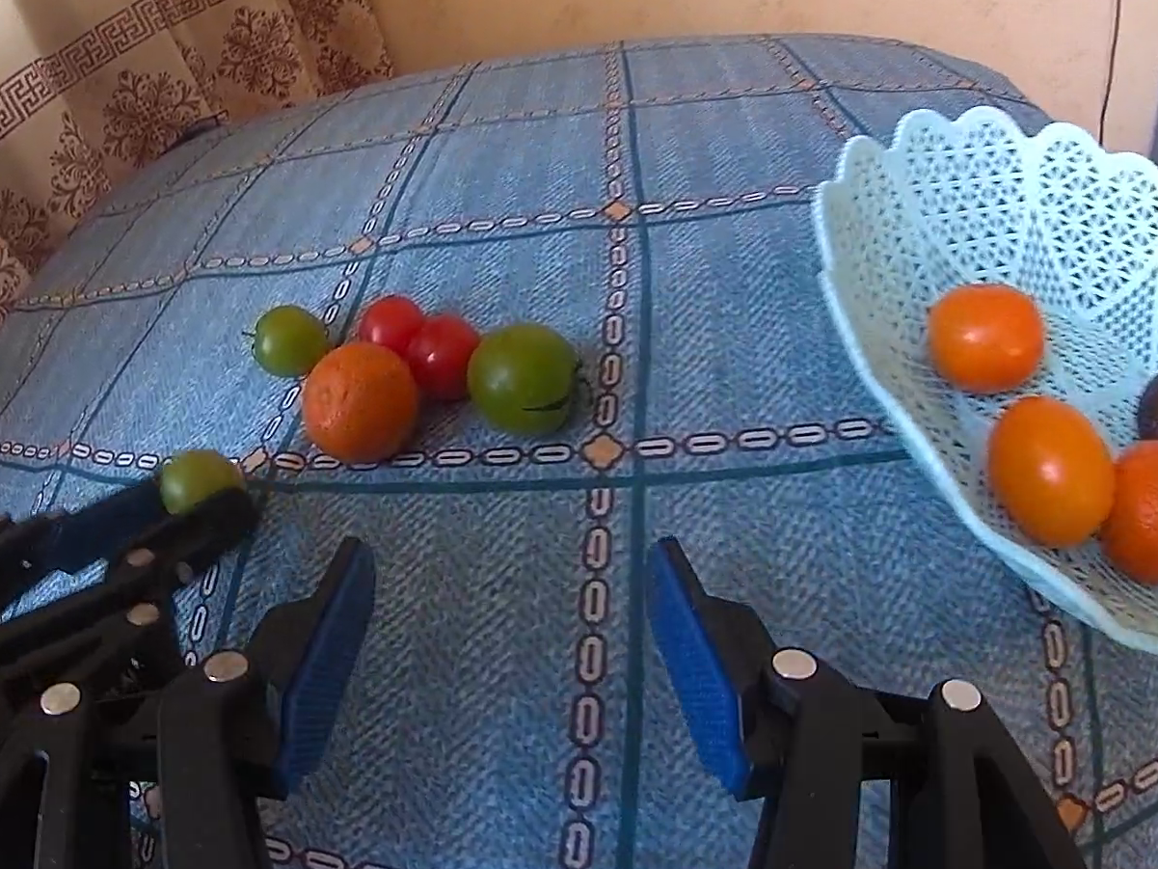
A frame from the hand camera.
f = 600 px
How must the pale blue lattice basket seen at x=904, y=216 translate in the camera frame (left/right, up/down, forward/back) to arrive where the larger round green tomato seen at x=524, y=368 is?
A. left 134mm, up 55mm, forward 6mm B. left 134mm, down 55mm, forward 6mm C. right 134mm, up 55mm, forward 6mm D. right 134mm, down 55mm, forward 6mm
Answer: B
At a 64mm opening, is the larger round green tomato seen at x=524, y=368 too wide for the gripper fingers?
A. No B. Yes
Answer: A
